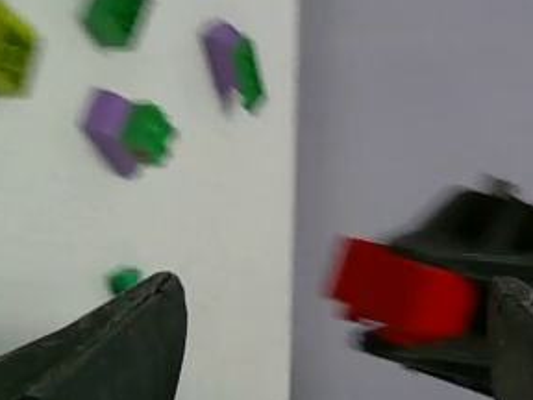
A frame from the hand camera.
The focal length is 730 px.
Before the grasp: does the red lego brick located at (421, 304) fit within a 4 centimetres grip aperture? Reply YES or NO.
YES

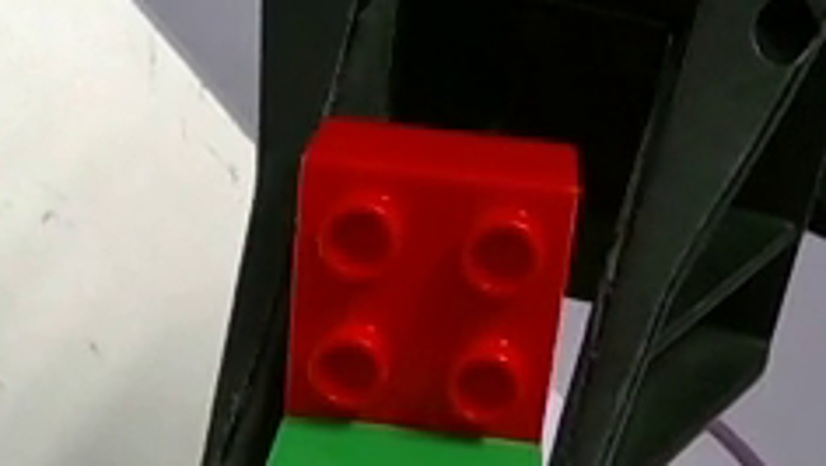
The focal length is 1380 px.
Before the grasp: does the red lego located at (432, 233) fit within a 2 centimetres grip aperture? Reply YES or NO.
NO

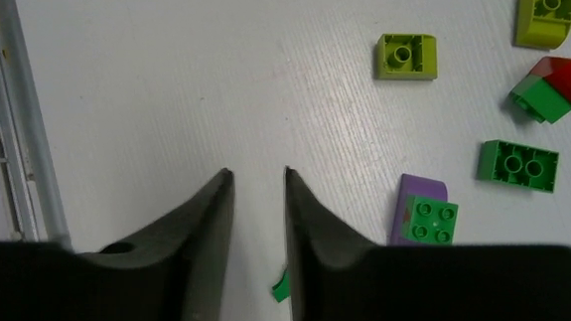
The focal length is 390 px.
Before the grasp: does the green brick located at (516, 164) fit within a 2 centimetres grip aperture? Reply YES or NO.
NO

